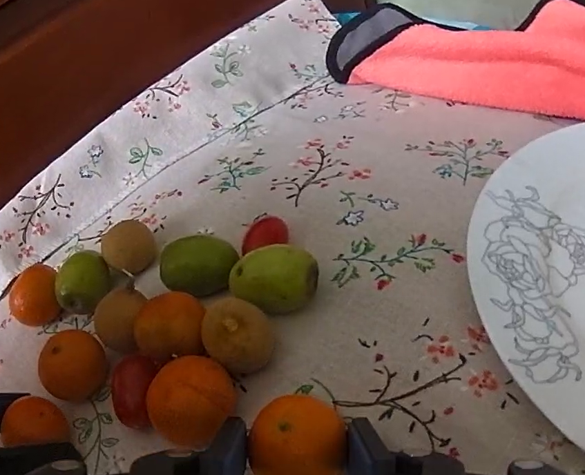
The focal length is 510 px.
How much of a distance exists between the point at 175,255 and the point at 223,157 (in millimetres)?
111

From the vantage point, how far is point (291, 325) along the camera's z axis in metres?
0.21

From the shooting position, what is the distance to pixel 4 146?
31.1 centimetres

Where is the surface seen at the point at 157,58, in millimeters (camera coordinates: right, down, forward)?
(-99, -136, 361)

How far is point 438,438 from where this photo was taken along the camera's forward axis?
6.14 inches

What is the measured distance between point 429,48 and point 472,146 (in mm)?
72

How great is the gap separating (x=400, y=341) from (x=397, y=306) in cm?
1.7

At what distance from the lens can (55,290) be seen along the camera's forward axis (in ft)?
0.80

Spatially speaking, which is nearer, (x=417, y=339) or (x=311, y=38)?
(x=417, y=339)

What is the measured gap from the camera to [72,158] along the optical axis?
1.072ft

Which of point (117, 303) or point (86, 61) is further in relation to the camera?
point (86, 61)

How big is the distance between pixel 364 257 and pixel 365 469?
0.426 feet

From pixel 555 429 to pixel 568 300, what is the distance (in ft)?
0.18

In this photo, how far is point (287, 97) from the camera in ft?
1.21

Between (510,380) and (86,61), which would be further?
(86,61)

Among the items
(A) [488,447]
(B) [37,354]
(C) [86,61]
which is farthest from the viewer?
(C) [86,61]

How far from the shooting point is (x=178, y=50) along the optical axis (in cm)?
36.9

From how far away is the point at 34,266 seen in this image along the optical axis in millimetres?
254

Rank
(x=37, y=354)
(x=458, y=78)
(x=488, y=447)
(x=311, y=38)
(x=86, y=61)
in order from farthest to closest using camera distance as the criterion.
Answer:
(x=311, y=38) > (x=86, y=61) > (x=458, y=78) > (x=37, y=354) > (x=488, y=447)

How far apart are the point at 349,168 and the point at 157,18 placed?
0.19 meters

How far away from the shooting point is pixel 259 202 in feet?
0.89

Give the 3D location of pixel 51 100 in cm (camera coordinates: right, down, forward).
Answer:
(-16.5, -9.9, 32.1)

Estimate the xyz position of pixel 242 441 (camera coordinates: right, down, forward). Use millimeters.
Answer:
(-13, 52, 123)
